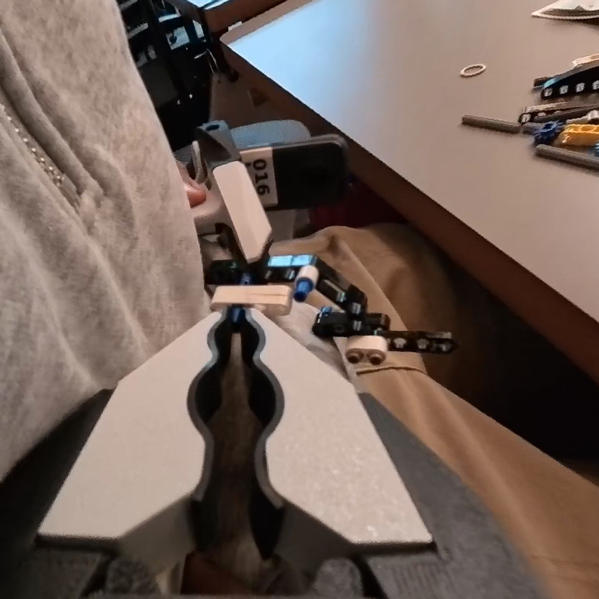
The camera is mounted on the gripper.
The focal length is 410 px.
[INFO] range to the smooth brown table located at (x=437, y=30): 44.4 centimeters
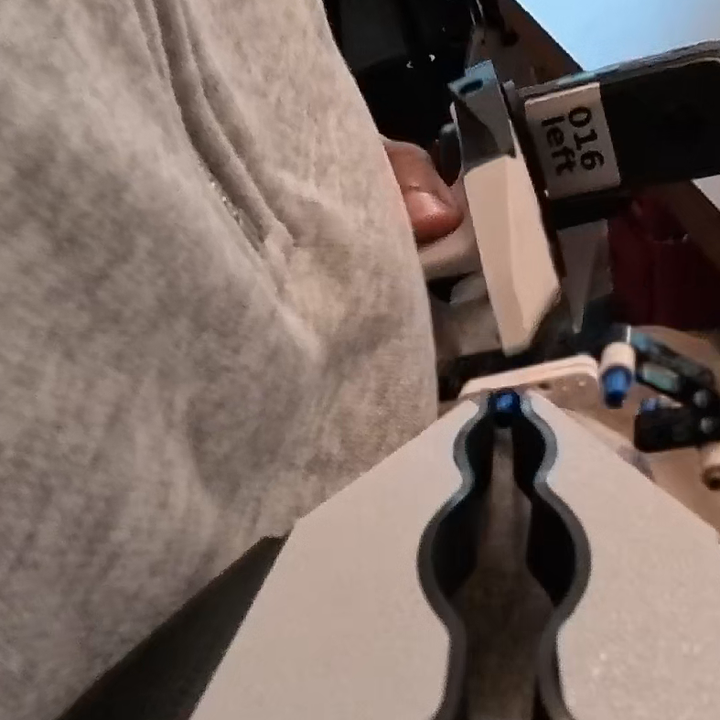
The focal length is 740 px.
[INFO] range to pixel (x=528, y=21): 60.3 centimeters
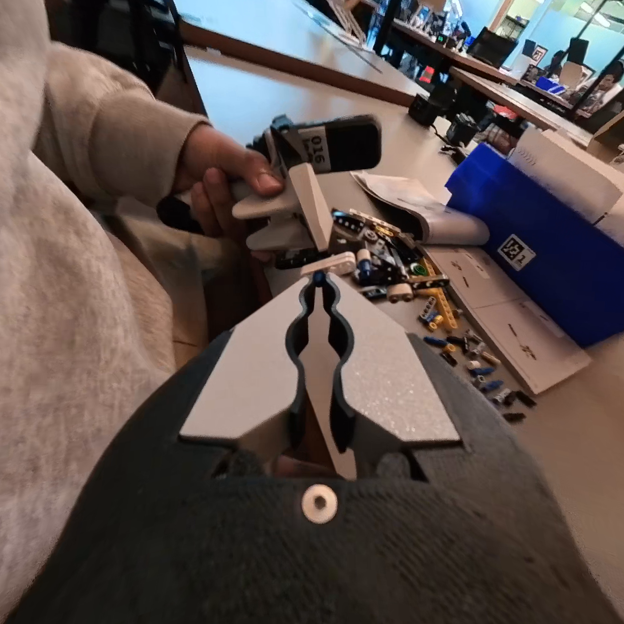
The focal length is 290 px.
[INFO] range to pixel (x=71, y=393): 13.3 centimeters
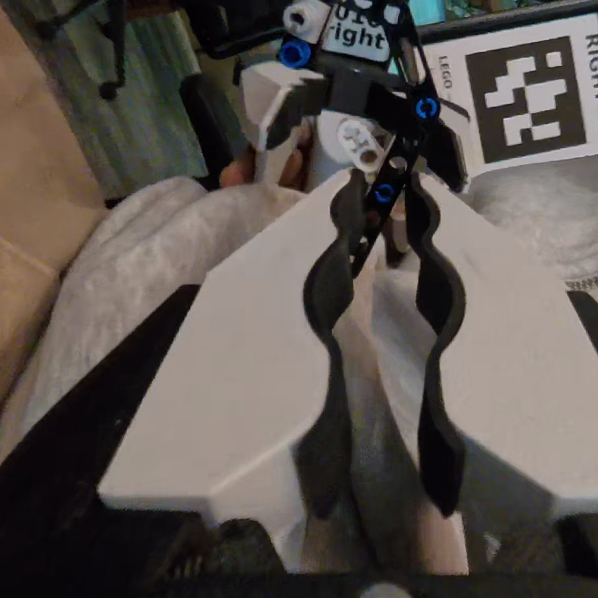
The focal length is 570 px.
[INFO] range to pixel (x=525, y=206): 24.9 centimeters
